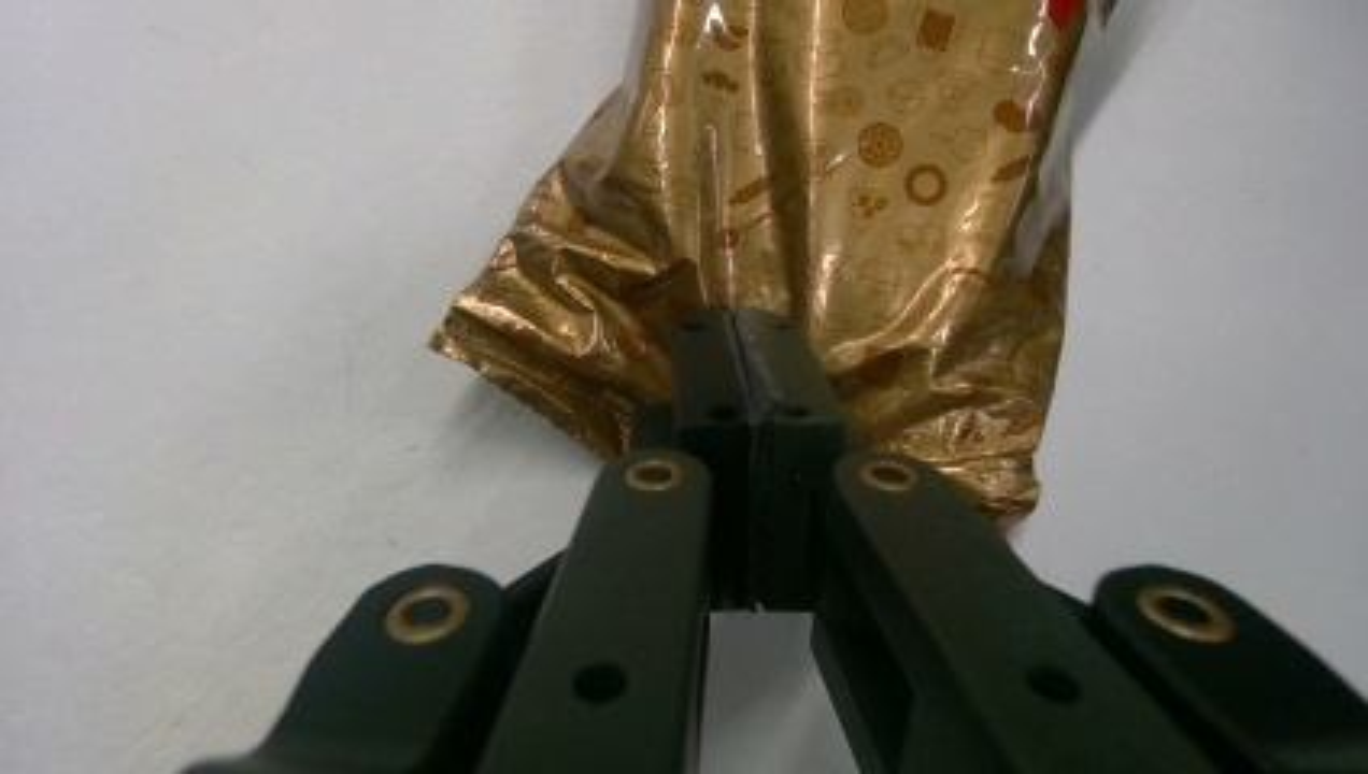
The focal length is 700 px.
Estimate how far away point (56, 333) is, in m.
0.122
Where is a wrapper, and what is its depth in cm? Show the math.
Location: (814, 169)
Edge pixels: (539, 182), (1062, 264)
Apparent size = √((1062 - 539)² + (264 - 182)²) = 529 px
Actual size ≈ 8.1 cm
Depth = focal length · actual size / apparent size = 700 · 8.1 / 529 = 10.7 cm
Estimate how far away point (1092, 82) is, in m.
0.150
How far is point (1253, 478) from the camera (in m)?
0.110
